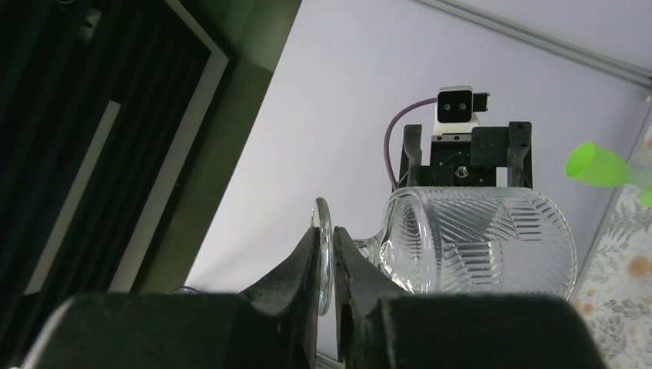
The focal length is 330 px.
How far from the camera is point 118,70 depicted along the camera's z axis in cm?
176.1

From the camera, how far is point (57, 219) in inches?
71.58

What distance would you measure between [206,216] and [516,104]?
7.686 feet

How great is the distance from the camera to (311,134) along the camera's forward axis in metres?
0.94

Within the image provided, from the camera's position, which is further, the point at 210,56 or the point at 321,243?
the point at 210,56

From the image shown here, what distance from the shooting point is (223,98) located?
2.60 metres

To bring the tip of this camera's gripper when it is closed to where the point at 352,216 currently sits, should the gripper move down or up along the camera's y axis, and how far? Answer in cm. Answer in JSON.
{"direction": "down", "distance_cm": 6.0}

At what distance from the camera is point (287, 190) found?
0.95 metres

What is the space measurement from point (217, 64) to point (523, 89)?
2.21m

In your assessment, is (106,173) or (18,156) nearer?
(18,156)

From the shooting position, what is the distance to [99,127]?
1.83 m

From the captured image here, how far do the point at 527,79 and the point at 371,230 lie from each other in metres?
0.59

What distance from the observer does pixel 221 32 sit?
7.690ft

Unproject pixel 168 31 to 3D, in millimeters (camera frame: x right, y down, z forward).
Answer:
(-991, -971, 2034)

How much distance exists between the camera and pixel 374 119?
92.8cm

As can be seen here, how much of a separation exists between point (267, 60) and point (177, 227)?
1498mm

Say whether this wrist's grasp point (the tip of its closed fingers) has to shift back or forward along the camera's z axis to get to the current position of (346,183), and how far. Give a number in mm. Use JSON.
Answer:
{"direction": "forward", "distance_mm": 784}

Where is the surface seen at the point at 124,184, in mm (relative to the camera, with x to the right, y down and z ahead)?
(-1369, -28, 2202)

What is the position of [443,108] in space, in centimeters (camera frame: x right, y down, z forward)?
(14.3, -10.0, 41.7)

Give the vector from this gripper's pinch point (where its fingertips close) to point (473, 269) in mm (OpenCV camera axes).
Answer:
(66, 18, -1)

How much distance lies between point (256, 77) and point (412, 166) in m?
2.46

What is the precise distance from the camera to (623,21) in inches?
28.73

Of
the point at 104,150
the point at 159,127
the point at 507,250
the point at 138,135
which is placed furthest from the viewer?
the point at 159,127

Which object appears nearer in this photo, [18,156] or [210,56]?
[18,156]

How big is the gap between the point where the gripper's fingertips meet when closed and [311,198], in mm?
794

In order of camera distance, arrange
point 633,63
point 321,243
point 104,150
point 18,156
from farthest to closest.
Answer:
point 104,150 > point 18,156 > point 633,63 > point 321,243

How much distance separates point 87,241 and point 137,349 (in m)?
2.60
